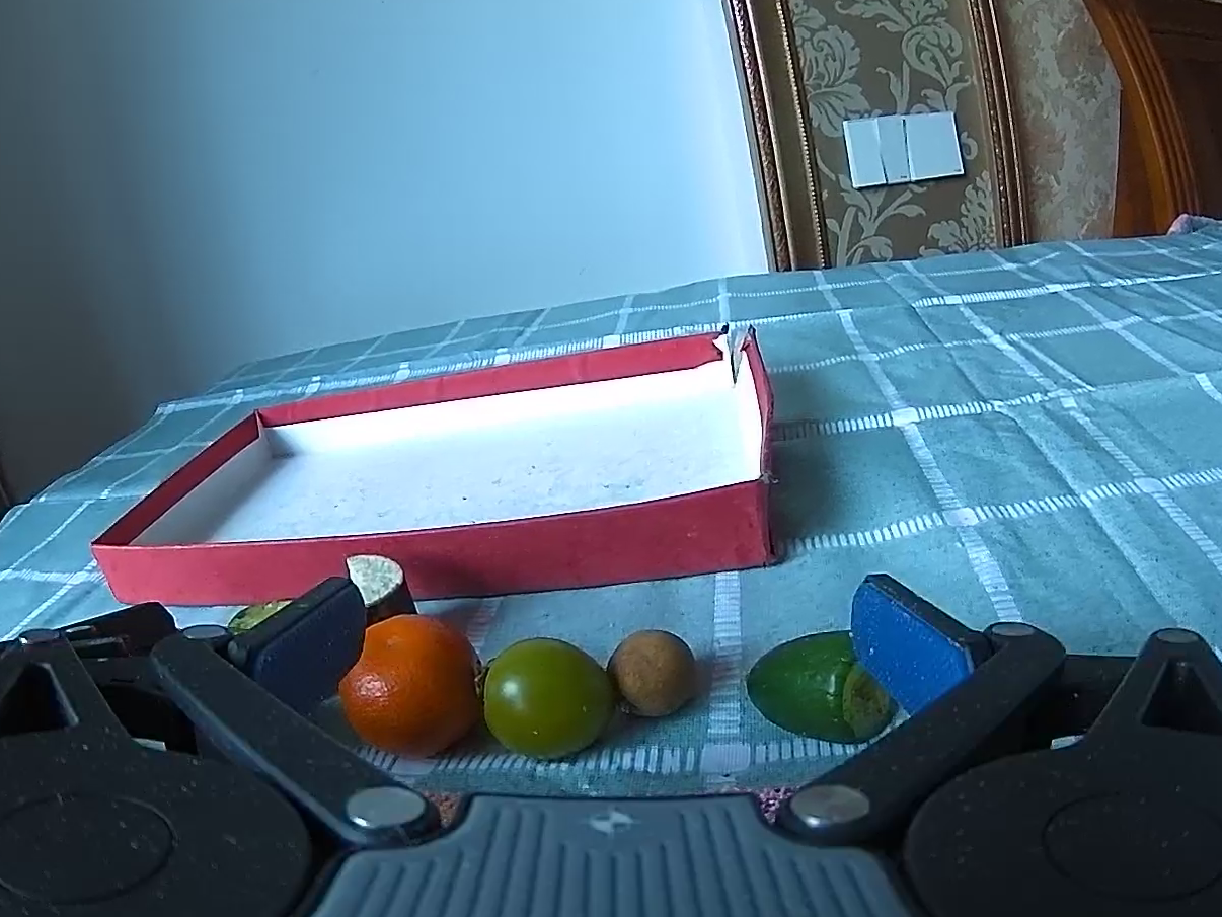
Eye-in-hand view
width across the longan (millimetres): 24
farther of the green fruit and the empty red tray: empty red tray
3D dist the green tomato located at (546, 694) to the longan located at (650, 671) (millimetres): 30
the green fruit located at (799, 685) ↔ the empty red tray located at (434, 564) distance (millimetres): 149
the longan camera depth (millimetres): 199
